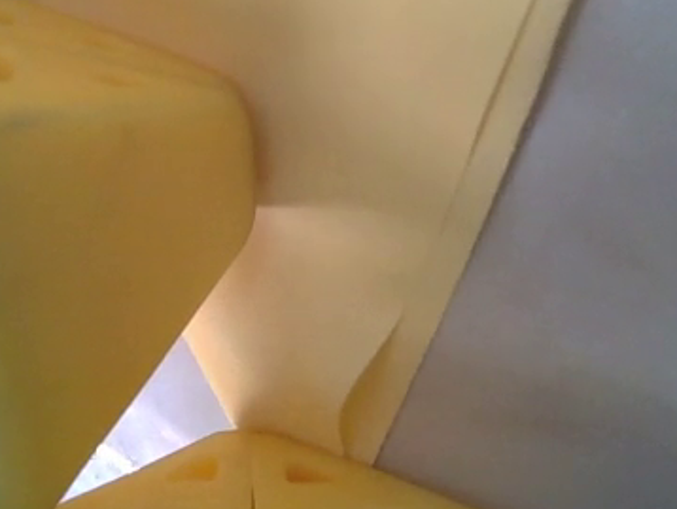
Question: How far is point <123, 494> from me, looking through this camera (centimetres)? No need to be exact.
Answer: 7 cm

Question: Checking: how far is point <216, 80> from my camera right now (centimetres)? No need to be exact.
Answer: 7 cm

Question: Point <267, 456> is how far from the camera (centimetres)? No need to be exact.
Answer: 8 cm

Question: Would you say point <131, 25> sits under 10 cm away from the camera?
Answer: yes

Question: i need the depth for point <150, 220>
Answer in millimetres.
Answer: 60 mm

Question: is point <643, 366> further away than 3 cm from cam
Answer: yes

